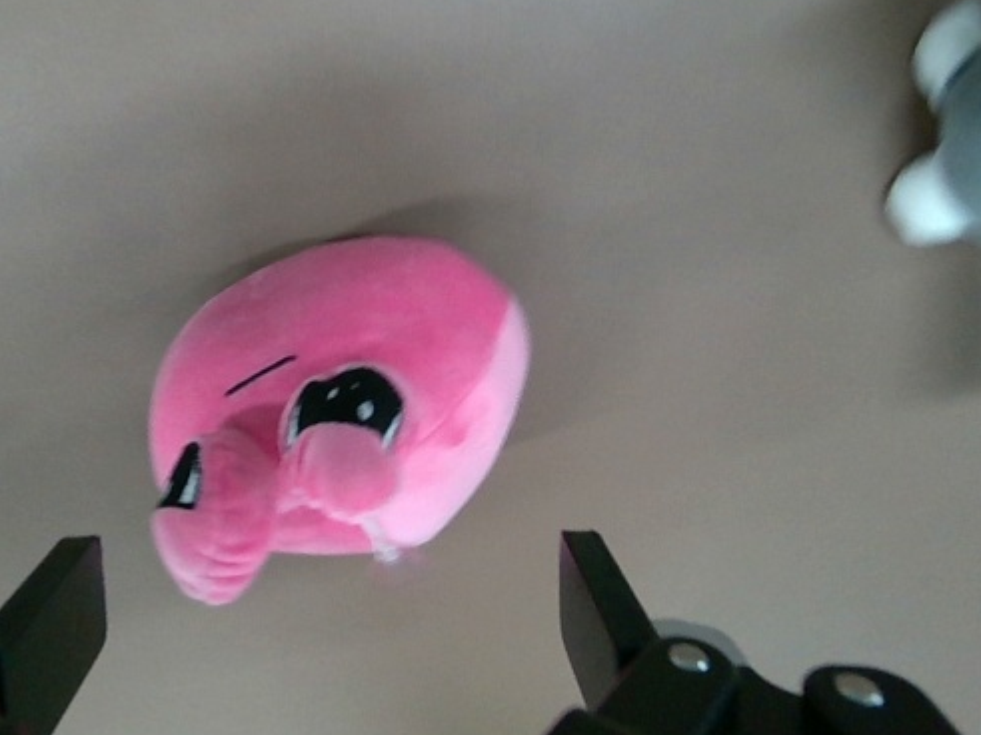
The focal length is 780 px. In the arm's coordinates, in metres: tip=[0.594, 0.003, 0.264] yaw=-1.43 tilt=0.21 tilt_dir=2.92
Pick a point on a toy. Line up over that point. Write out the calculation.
Toy: at (960, 192)
Where the gripper would land: (386, 271)
Offset right in the picture ≈ 0.267 m
Offset up in the picture ≈ 0.026 m
Picture right, in the arm's axes = (cos(yaw), sin(yaw)) = (cos(-1.43), sin(-1.43)) = (0.140, -0.990)
Picture up, in the arm's axes = (-sin(yaw), cos(yaw)) = (0.990, 0.140)
Move = offset right × picture right + offset up × picture up = 0.267 × (0.140, -0.990) + 0.026 × (0.990, 0.140) = (0.063, -0.261) m
Target = tip + move = (0.594, 0.003) + (0.063, -0.261) = (0.657, -0.258) m
Length of the move = √(0.063² + (-0.261)²) = 0.268 m
Already lined up (within 0.02 m)? 0.268 ≥ 0.02, so no
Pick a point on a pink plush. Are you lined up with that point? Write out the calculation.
Pink plush: at (336, 396)
Where the gripper would land: (386, 271)
Offset right in the picture ≈ -0.013 m
Offset up in the picture ≈ -0.021 m
Picture right, in the arm's axes = (cos(yaw), sin(yaw)) = (cos(-1.43), sin(-1.43)) = (0.140, -0.990)
Picture up, in the arm's axes = (-sin(yaw), cos(yaw)) = (0.990, 0.140)
Move = offset right × picture right + offset up × picture up = -0.013 × (0.140, -0.990) + (-0.021) × (0.990, 0.140) = (-0.023, 0.010) m
Target = tip + move = (0.594, 0.003) + (-0.023, 0.010) = (0.571, 0.013) m
Length of the move = √((-0.023)² + 0.010²) = 0.025 m
Lined up (within 0.02 m)? 0.025 ≥ 0.02, so no
